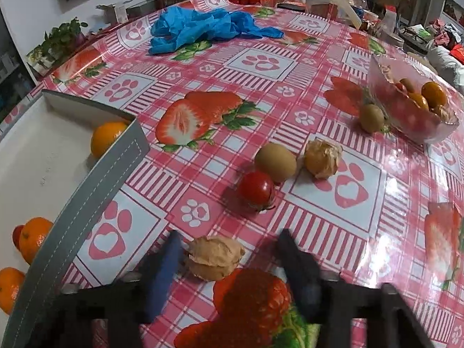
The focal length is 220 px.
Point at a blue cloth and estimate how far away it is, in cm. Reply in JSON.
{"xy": [178, 27], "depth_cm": 28.5}
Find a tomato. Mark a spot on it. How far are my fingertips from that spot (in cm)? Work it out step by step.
Where the fingertips would meet: at (230, 240), depth ≈ 12.9 cm
Tomato: at (256, 188), depth ≈ 12.4 cm
Forward = object depth - fingertip depth = 12.4 - 12.9 = -0.5 cm
Right of the fingertips ≈ 1.5 cm
Down from the fingertips ≈ -3.2 cm
Total distance = √(forward² + right² + down²) = √((-0.5)² + 1.5² + (-3.2)²) = 3.6 cm
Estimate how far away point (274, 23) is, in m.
0.34
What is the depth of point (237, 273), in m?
0.12
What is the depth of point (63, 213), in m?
0.10
